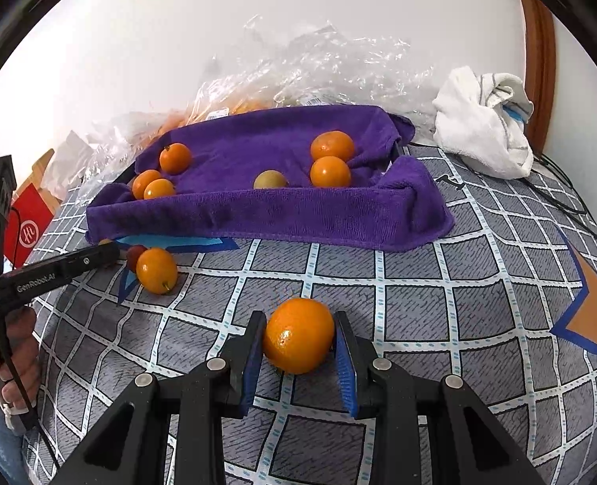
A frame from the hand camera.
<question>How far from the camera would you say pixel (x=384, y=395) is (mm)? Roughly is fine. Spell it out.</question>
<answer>fifty-nine millimetres</answer>
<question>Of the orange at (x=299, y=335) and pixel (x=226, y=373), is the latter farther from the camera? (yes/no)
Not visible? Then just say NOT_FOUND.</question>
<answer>no</answer>
